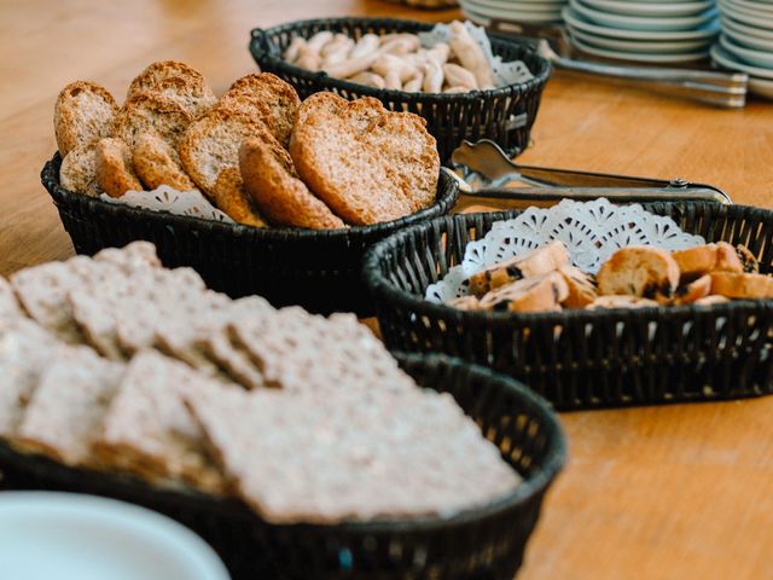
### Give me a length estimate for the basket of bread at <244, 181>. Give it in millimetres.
approx. 233 mm

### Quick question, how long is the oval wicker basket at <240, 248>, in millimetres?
approx. 218 mm

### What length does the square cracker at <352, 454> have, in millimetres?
approx. 131 mm

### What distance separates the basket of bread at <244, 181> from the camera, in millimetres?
approx. 1002 mm

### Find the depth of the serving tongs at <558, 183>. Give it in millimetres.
approx. 1182 mm

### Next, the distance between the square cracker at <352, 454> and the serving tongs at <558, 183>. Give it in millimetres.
approx. 481 mm

